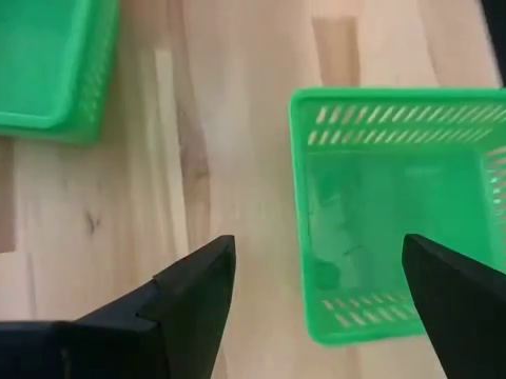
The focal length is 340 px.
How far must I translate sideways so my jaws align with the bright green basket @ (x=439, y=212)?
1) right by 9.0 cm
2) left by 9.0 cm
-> 1
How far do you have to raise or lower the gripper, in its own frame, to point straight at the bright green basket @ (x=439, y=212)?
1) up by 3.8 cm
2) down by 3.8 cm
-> 2
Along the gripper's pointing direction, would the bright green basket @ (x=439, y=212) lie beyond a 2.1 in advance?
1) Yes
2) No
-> 1
